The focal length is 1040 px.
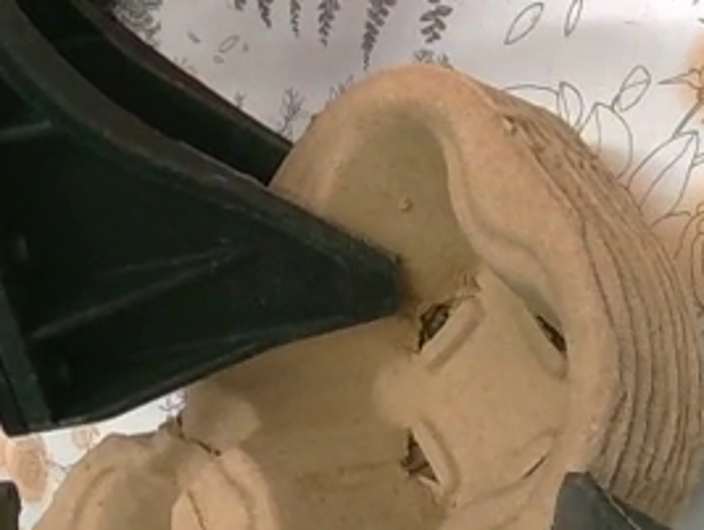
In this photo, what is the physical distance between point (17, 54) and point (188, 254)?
52 mm

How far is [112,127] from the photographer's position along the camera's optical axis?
18.1 centimetres

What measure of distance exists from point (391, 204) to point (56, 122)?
0.240 ft

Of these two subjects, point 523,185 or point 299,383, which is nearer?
point 523,185

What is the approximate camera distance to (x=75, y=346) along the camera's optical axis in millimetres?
205

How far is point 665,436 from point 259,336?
0.086m

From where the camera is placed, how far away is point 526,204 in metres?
0.168

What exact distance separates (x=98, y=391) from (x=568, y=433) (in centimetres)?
9.8

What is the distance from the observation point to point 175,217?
0.642 feet

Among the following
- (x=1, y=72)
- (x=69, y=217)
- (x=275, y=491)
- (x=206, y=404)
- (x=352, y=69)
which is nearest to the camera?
(x=1, y=72)

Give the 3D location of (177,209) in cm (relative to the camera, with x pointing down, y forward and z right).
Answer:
(-1.0, 19.5, -3.3)

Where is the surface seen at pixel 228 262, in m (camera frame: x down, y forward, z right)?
(0.000, 0.203, -0.024)

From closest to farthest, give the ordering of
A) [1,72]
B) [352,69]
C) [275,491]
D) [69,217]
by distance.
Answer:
1. [1,72]
2. [69,217]
3. [275,491]
4. [352,69]

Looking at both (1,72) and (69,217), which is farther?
(69,217)

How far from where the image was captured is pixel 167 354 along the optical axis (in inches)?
8.32

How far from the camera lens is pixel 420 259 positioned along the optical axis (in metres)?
0.225

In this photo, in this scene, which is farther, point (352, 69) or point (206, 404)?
point (352, 69)

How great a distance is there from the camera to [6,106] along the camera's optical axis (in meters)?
0.174

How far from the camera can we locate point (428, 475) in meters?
0.229

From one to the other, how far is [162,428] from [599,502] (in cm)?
13.3

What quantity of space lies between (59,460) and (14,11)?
0.253 meters

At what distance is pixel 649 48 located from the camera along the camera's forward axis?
0.235 metres

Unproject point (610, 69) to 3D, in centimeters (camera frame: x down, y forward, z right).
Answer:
(-4.3, 24.1, 5.8)
